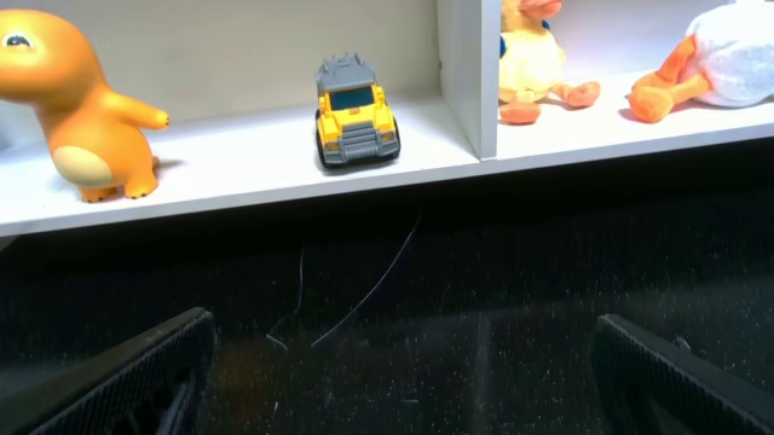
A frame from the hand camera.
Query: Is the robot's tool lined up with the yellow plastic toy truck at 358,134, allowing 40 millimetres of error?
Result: yes
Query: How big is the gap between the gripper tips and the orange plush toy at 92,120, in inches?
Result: Close to 11.8 inches.
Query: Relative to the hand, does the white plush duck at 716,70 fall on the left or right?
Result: Going by the photo, right.
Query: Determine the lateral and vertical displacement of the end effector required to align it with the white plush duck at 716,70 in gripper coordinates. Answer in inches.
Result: Move the gripper 9.4 inches right and 1.7 inches up.
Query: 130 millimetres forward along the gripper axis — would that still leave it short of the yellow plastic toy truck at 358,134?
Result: yes
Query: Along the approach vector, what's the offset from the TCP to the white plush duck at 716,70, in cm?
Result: Around 25.7 centimetres forward.
